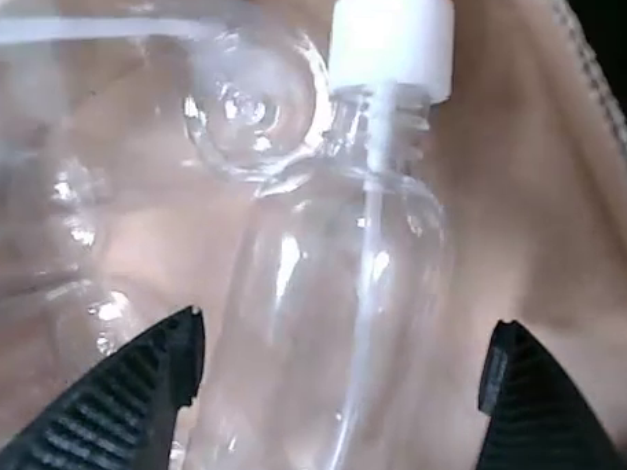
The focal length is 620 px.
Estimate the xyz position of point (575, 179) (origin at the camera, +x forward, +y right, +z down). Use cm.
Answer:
(13.2, 5.2, -1.1)

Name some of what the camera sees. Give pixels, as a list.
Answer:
- clear bottle (336,294)

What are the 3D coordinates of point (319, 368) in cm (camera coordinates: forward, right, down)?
(15.7, 0.2, 3.4)

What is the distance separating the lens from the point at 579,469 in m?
0.09

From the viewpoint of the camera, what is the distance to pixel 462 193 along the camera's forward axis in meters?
0.14

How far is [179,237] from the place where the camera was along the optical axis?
169 millimetres

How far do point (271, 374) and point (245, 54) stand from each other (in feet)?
0.27

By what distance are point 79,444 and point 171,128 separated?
95 millimetres

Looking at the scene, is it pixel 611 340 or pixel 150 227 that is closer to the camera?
pixel 611 340

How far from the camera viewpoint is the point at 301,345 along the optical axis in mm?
158

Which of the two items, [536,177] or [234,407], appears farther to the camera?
[234,407]

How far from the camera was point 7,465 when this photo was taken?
3.37 inches

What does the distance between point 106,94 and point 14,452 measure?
0.11 metres

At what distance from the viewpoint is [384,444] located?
156 mm

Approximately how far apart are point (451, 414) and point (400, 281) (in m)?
0.03

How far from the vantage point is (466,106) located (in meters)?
0.14

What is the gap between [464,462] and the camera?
0.15 m

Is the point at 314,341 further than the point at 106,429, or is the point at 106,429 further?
the point at 314,341
